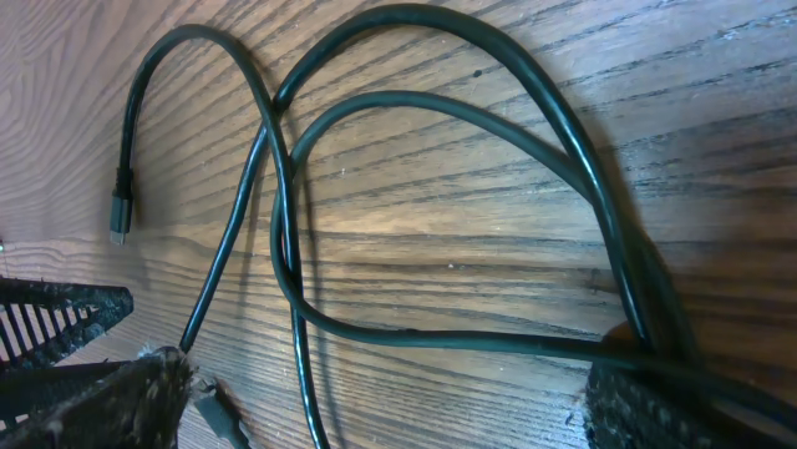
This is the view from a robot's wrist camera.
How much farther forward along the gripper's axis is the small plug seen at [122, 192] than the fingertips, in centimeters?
The small plug seen at [122, 192]: 12.8 centimeters.
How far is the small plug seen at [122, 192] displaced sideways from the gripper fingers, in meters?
For the small plug seen at [122, 192]: 0.146 meters left.
